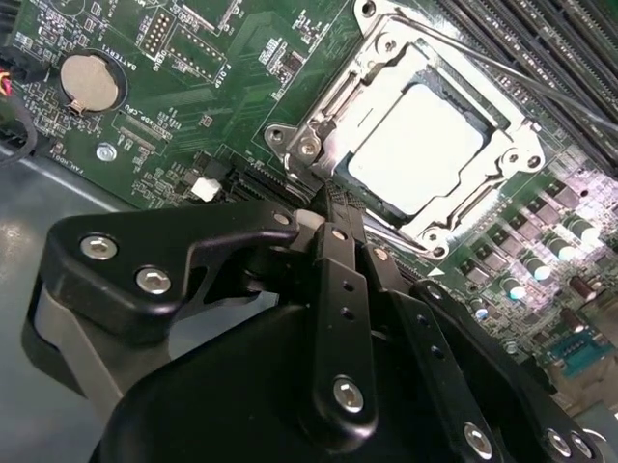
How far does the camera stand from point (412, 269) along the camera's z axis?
18.7cm

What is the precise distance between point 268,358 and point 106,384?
2.7 cm

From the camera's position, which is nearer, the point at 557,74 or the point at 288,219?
the point at 288,219

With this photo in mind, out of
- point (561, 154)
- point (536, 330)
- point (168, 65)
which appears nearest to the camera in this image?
point (168, 65)

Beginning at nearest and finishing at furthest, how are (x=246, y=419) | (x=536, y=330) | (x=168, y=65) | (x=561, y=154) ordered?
(x=246, y=419), (x=168, y=65), (x=561, y=154), (x=536, y=330)

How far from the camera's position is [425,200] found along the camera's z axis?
0.532ft

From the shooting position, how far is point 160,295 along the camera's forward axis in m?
0.068

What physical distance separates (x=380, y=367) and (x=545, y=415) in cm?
3.8

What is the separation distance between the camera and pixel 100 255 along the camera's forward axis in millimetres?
69

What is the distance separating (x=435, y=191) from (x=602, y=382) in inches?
5.73

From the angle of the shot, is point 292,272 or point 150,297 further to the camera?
point 292,272

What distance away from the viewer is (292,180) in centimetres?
16.1

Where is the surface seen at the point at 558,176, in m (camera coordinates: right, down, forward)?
(0.109, -0.023, 0.165)

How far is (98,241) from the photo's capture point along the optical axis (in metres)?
0.072

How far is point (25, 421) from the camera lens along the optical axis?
222 mm

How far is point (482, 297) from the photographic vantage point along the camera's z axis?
198 millimetres

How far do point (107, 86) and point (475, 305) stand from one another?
7.55 inches

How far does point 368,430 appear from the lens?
2.33 inches

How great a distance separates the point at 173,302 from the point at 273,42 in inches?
4.20

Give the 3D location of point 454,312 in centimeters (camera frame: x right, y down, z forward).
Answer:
(4.3, 2.4, 11.1)

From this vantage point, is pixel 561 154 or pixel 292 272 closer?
pixel 292 272

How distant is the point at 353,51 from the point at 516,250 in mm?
115

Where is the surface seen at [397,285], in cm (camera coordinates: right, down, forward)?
(2.6, 1.6, 11.0)
